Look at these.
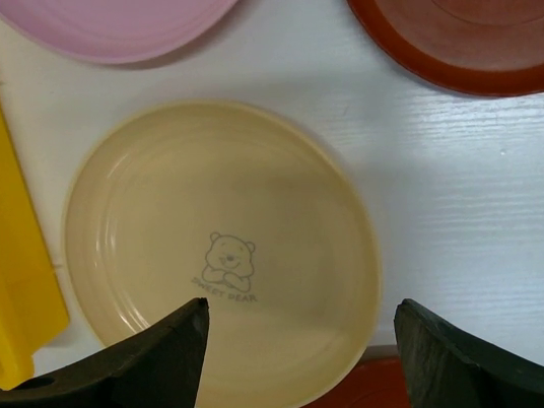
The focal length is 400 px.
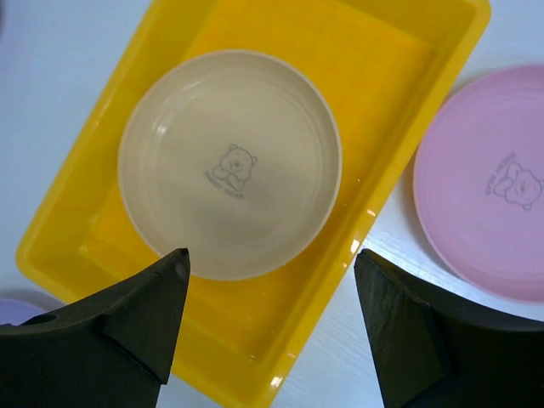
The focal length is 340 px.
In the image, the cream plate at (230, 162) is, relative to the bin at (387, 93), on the left.
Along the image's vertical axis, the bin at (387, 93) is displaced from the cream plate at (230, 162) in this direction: up.
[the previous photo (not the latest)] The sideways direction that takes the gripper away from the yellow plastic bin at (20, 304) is right.
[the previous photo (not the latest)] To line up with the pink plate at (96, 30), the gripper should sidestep left.
